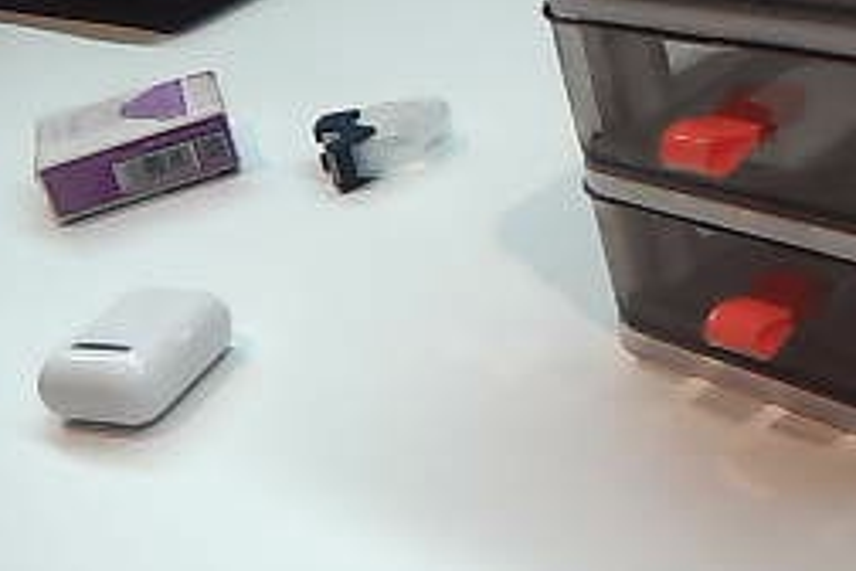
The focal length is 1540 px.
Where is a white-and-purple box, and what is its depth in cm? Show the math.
Location: (134, 147)
Endpoints: (39, 173), (225, 120)
Size in pixels = √((225 − 39)² + (173 − 120)²) = 193 px
Physical size ≈ 7.2 cm
Distance from the camera = focal length × physical size / size in pixels = 1540 × 7.2 / 193 = 57.5 cm
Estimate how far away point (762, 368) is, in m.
0.385
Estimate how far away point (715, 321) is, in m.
0.366
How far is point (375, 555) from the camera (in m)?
0.371
